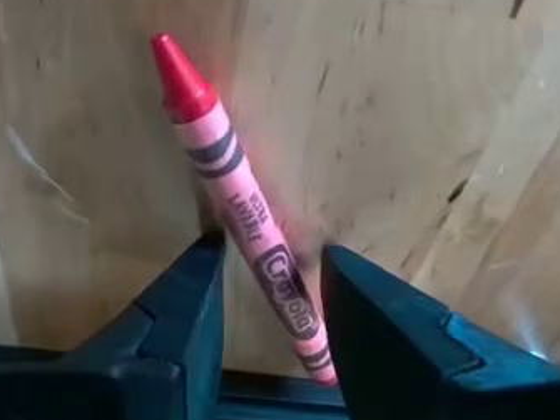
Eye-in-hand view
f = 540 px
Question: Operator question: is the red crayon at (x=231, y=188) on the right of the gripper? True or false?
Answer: false

